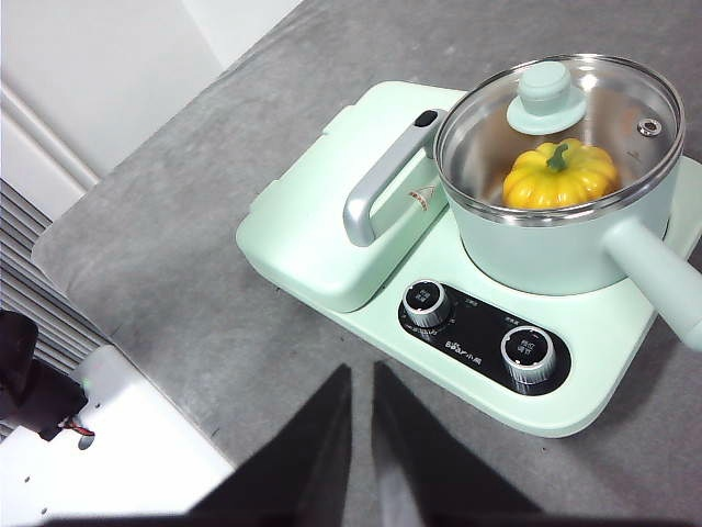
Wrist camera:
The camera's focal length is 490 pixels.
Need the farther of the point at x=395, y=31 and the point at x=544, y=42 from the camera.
the point at x=395, y=31

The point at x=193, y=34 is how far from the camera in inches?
56.4 inches

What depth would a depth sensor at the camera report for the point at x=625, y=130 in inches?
13.0 inches

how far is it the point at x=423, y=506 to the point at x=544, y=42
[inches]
27.0 inches

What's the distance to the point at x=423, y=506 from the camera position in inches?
2.7 inches

